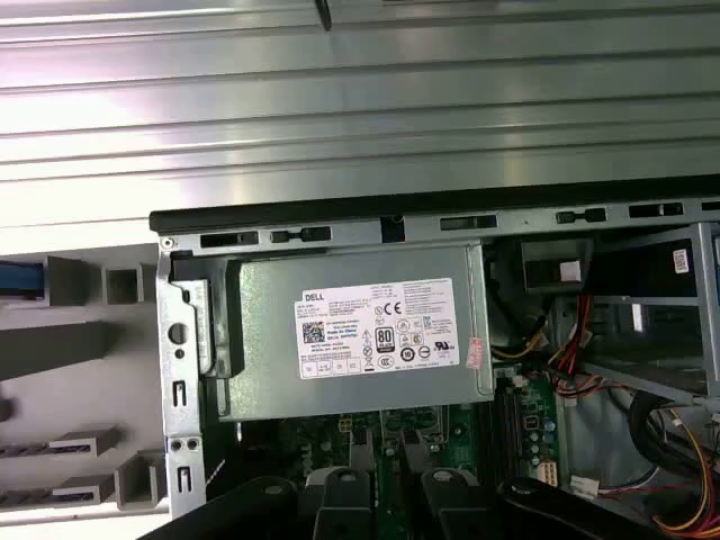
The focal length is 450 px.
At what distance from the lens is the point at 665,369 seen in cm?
26.9

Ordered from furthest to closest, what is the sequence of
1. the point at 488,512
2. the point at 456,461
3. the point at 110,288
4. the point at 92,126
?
the point at 92,126 → the point at 456,461 → the point at 110,288 → the point at 488,512

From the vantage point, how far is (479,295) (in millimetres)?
218

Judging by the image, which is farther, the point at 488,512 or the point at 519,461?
the point at 519,461

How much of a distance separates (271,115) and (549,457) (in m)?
0.36

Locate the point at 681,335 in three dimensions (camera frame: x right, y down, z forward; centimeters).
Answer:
(26.4, 4.9, 36.1)

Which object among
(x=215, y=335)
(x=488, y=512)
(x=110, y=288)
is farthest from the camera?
(x=110, y=288)

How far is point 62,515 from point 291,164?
34.8cm

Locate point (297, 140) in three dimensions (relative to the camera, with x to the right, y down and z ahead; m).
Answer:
(-0.053, -0.116, 0.379)

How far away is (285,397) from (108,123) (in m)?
0.31

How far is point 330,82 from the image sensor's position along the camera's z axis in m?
0.38

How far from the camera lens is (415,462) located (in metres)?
0.12

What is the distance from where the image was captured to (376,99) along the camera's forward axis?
38.2cm

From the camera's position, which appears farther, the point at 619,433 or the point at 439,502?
the point at 619,433

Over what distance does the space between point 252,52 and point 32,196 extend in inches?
8.80

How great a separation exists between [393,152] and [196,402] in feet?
0.87

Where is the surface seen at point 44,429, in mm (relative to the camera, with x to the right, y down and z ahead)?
(-257, 125, 359)

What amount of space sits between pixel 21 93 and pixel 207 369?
0.34 m

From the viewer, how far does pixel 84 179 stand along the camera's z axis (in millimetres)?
373

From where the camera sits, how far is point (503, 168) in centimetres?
38.2

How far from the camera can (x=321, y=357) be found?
0.705 feet

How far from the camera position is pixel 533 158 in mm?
383
